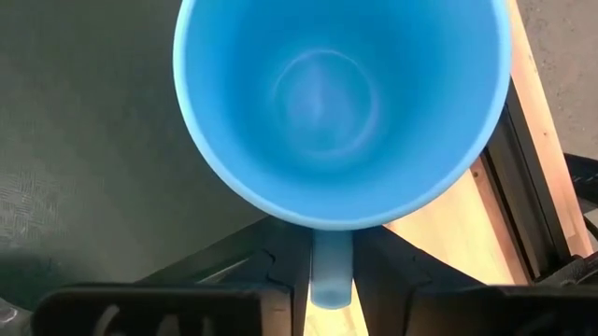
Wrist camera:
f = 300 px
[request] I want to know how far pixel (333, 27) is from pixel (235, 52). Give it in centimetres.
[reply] about 4.9 centimetres
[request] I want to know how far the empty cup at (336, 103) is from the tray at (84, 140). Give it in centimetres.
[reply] about 14.5 centimetres
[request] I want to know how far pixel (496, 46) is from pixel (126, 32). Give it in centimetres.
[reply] about 17.0 centimetres
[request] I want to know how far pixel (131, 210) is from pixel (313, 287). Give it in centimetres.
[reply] about 14.2 centimetres
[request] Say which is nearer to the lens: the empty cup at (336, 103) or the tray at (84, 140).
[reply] the empty cup
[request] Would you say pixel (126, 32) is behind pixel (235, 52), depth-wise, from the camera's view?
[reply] yes
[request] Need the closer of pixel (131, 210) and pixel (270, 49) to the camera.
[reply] pixel (270, 49)
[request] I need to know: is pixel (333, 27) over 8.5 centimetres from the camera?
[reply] yes
